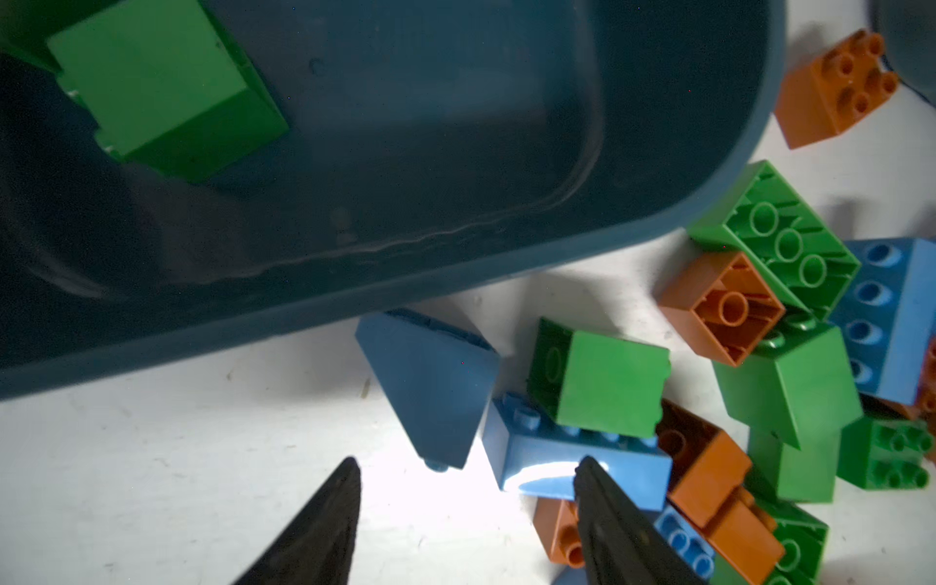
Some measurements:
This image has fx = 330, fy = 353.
Of the small green brick at column 791, row 395 and the blue brick at column 534, row 449, the manipulator's fingertips sit nearer to the blue brick.
In the wrist camera image, the vertical offset of the dark teal plastic tub at column 508, row 137 from the gripper's pointing line is 7.8cm up.
Along where the gripper points, the separation between its tips and the dark teal plastic tub at column 508, row 137 is 8.3cm.
In this image, the dark teal plastic tub at column 508, row 137 sits on the gripper's right.
